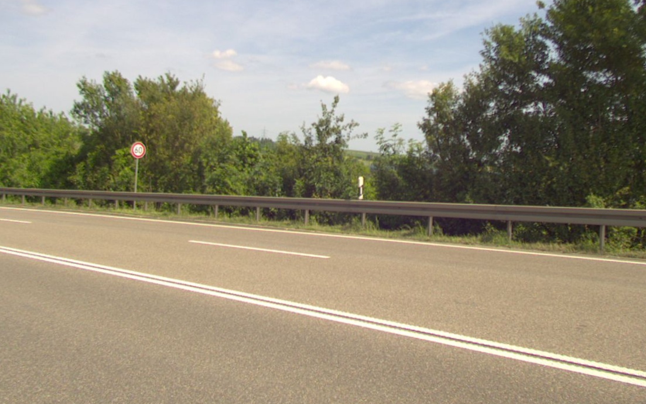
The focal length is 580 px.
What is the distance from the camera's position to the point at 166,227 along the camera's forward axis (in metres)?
17.1

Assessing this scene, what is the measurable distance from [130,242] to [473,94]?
973 centimetres

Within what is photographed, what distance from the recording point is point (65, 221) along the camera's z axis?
19487 millimetres

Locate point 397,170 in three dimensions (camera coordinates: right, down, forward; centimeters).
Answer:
(216, -89, 1669)

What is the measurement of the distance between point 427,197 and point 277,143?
9710mm

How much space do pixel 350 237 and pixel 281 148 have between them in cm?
917

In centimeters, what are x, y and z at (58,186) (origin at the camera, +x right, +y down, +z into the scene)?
(-1338, -79, 2980)

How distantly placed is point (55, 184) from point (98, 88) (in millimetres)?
5651

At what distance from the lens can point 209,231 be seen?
637 inches

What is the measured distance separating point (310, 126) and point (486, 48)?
8.19m

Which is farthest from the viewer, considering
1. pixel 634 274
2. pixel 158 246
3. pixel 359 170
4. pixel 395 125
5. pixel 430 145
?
pixel 359 170

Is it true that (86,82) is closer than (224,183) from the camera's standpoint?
No

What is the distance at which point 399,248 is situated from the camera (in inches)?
477

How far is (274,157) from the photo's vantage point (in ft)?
75.2

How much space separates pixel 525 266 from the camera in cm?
953

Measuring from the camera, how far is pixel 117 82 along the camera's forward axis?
28.1 m

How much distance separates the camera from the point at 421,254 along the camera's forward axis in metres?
11.0

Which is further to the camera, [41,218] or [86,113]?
[86,113]

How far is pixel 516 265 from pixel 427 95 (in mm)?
8676

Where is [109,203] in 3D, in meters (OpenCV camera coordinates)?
(-9.73, 0.05, 26.79)

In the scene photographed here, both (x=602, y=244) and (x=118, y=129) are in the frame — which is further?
(x=118, y=129)

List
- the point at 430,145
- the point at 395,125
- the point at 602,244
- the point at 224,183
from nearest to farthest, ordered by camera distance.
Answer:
the point at 602,244 → the point at 395,125 → the point at 430,145 → the point at 224,183

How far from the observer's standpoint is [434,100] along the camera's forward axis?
17.0 meters
